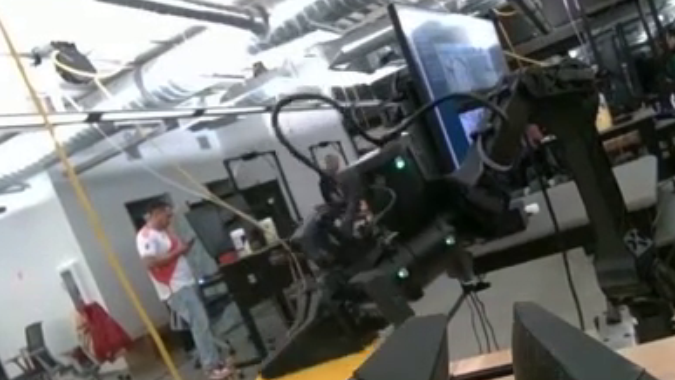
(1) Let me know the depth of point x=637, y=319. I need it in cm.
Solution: Its depth is about 72.3 cm.
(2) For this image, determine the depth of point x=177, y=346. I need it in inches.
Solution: About 195.0 in.
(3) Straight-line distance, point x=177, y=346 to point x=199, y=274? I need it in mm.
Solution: Roughly 685 mm in a straight line.
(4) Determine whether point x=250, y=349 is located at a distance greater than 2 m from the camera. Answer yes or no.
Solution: yes
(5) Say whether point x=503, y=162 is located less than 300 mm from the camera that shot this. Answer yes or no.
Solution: no
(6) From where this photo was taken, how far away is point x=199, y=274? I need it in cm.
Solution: Approximately 481.0 cm.
